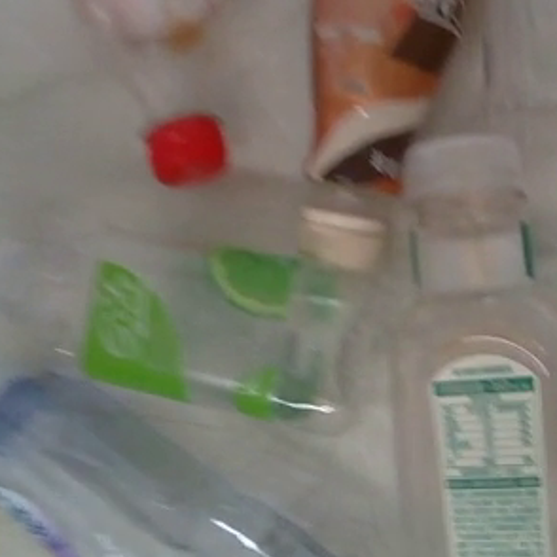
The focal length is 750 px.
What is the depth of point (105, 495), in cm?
27.2
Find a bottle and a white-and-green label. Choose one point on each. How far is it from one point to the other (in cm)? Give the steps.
Bottle: pixel (489, 446), depth ≈ 21.5 cm
White-and-green label: pixel (485, 398), depth ≈ 21.7 cm
Offset across the image ≈ 1.3 cm
Depth offset = 21.7 - 21.5 = 0.2 cm
Distance = sqrt(offset across the image^2 + depth offset^2) = sqrt(1.3^2 + 0.2^2) = 1.3 cm
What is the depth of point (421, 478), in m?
0.225
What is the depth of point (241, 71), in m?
0.322
